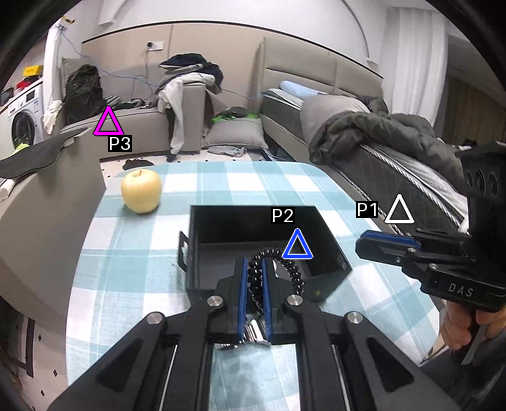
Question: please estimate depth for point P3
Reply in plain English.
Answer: Looks like 89.8 centimetres.

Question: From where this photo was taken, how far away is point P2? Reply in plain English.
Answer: It's roughly 30.8 centimetres from the lens.

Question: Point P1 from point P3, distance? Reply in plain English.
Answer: That's roughly 162.8 centimetres.

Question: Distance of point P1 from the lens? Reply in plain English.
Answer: The depth is 55.2 centimetres.

